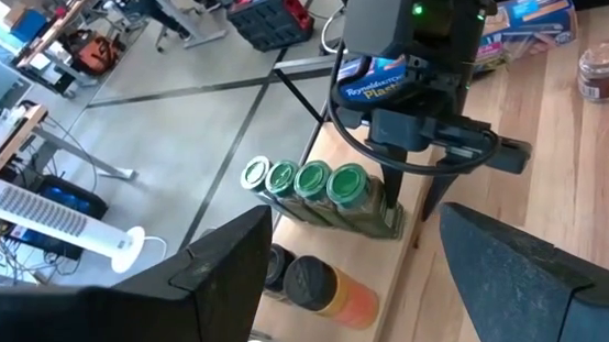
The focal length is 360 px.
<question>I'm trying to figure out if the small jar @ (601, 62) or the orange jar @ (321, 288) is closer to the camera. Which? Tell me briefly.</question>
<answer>Closer: the orange jar</answer>
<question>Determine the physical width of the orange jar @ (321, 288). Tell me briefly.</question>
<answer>roughly 4.1 centimetres</answer>
